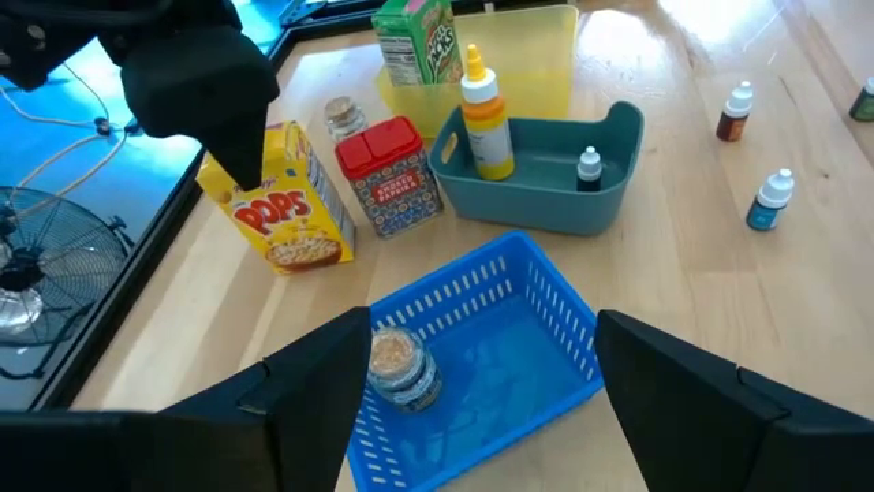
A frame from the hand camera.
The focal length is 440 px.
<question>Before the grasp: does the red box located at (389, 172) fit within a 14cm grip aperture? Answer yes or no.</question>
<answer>Yes</answer>
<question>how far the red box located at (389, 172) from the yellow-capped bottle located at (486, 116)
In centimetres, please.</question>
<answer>Approx. 8.8cm</answer>
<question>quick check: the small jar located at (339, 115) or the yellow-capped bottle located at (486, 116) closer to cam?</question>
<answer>The yellow-capped bottle</answer>
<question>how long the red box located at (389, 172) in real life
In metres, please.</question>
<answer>Approx. 0.091m</answer>
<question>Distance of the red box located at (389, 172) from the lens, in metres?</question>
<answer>Approx. 0.344m</answer>
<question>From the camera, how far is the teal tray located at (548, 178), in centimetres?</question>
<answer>Approx. 38.7cm</answer>
